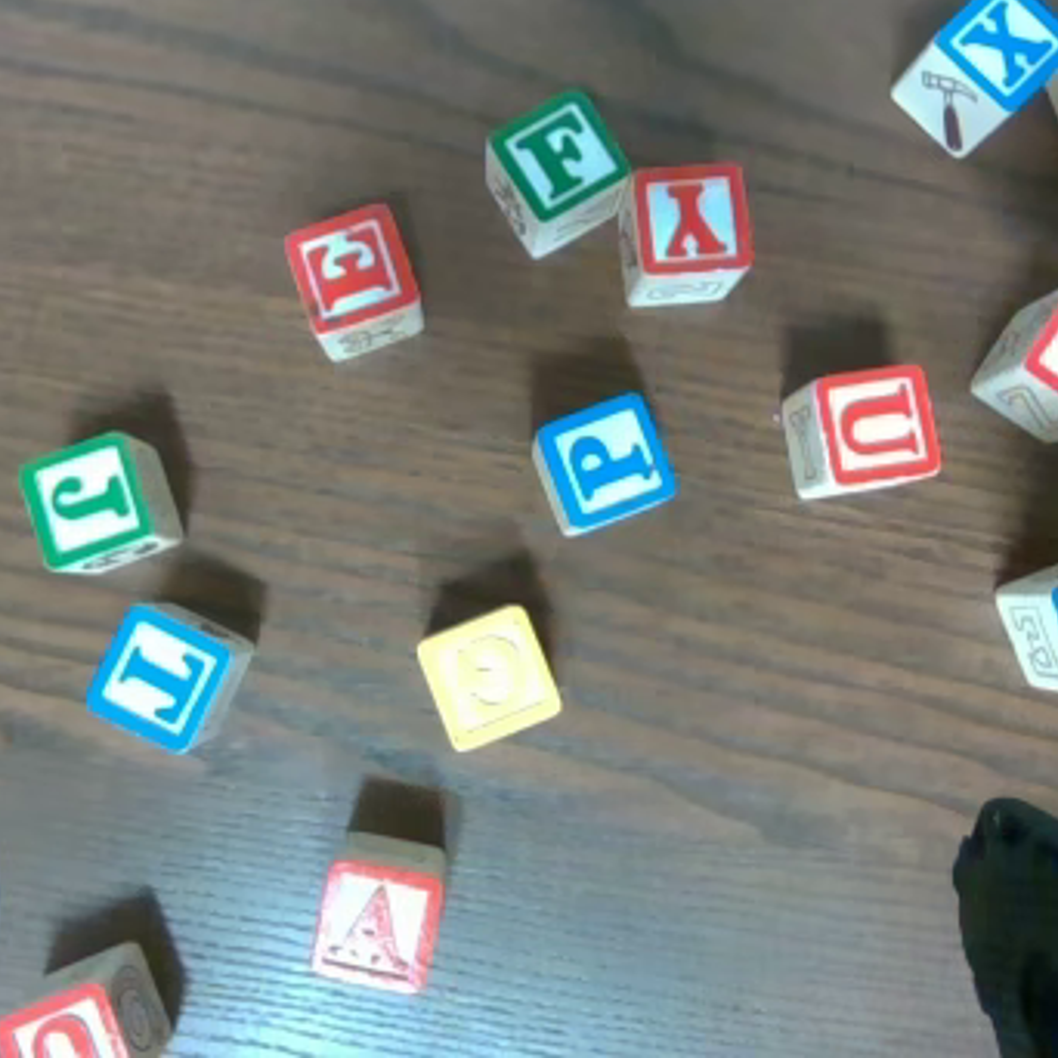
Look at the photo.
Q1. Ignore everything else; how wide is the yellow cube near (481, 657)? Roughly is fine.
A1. approximately 3 cm

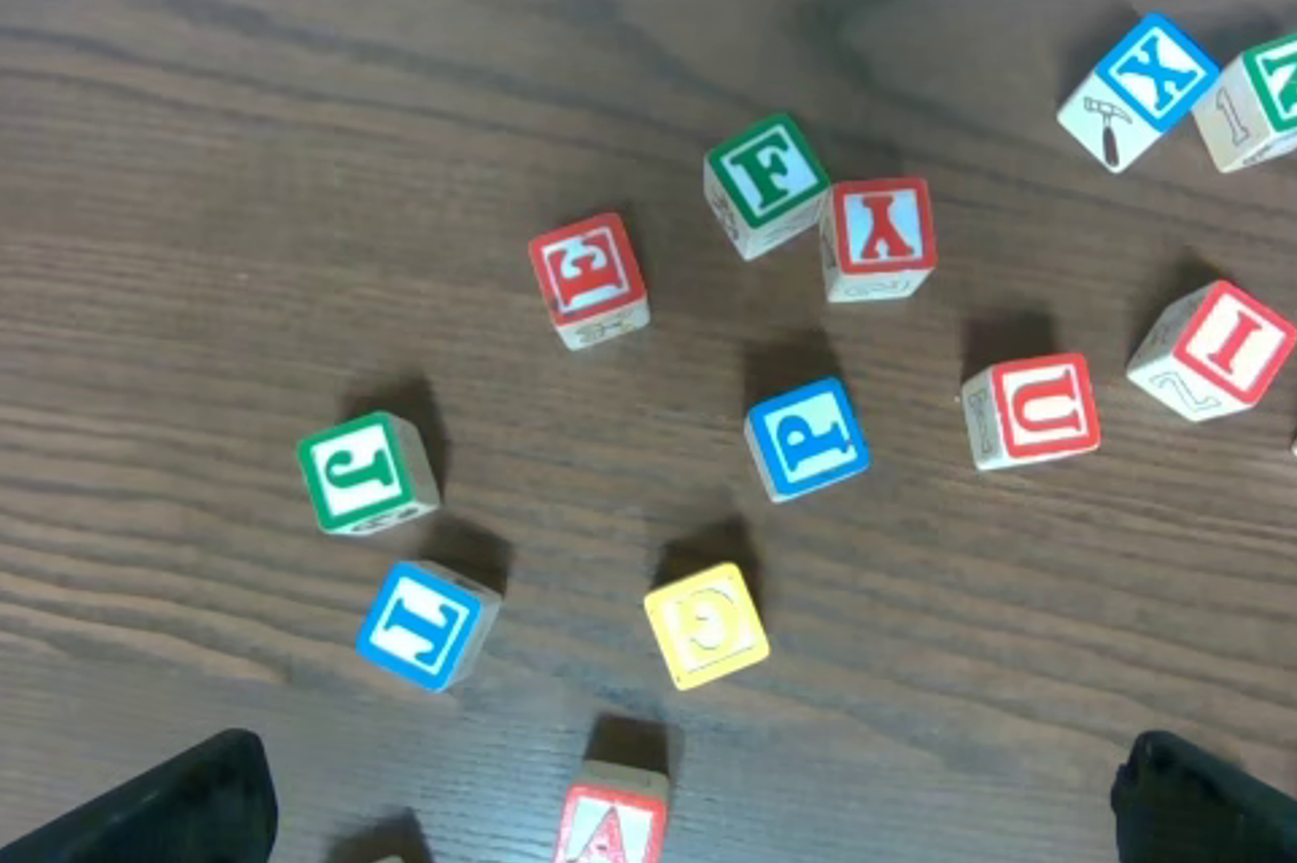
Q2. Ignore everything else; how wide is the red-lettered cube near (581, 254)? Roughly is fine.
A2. approximately 3 cm

